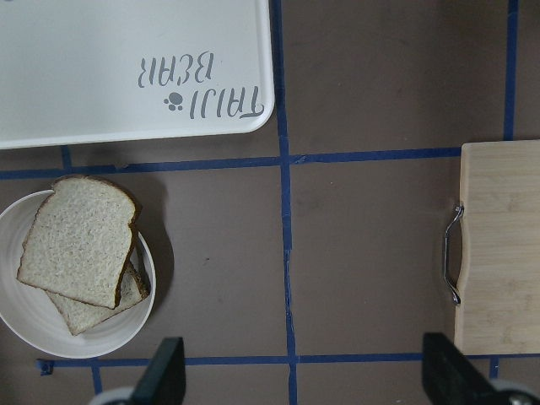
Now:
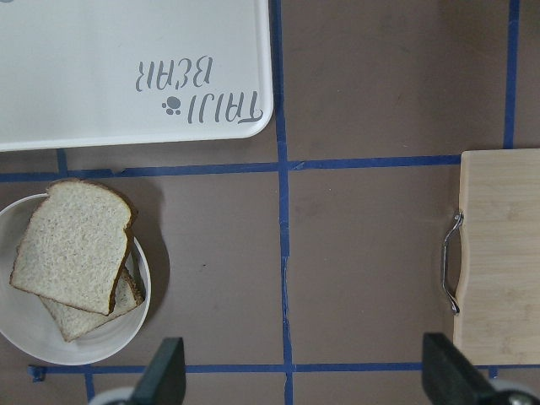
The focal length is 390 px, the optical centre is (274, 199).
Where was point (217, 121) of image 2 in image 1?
[219, 116]
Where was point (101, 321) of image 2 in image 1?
[107, 315]
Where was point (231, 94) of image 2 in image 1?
[233, 89]
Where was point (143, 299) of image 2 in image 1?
[148, 293]
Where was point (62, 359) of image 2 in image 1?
[70, 353]
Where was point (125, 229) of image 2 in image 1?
[129, 224]
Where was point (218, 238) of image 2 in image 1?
[221, 232]
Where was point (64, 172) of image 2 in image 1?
[69, 168]
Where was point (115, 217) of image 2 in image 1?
[119, 212]
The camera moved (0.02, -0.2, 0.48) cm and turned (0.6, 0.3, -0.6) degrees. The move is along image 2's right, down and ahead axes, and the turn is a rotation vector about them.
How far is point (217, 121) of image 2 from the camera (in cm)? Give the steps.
Same point in image 1: (219, 116)
Lens distortion: small
With the camera's turn undone = (219, 116) rotated by (-0.6, -0.3, 0.6) degrees = (218, 120)
Disparity in x = 218 - 217 = 1 px, too small to triangulate
Depth ≈ 41.7 cm
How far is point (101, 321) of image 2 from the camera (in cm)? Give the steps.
Same point in image 1: (107, 315)
Lens distortion: small
With the camera's turn undone = (107, 315) rotated by (-0.6, -0.3, 0.6) degrees = (103, 318)
Disparity in y = 318 - 321 = -3 px, too small to triangulate
Depth ≈ 44.3 cm
